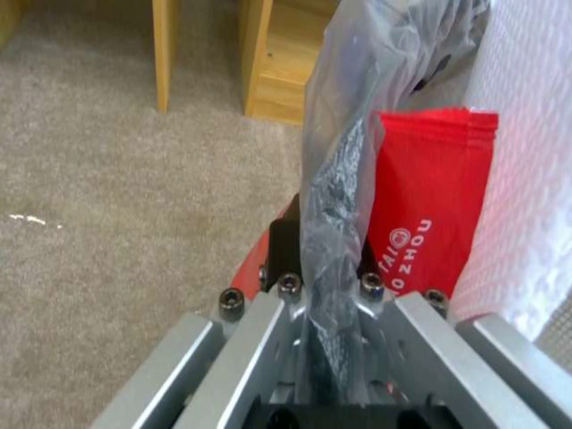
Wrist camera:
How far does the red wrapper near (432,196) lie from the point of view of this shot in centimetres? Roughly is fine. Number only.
12
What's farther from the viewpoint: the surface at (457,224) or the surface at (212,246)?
surface at (212,246)
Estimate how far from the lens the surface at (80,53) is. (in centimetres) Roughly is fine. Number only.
65
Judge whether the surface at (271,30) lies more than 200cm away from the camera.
No.
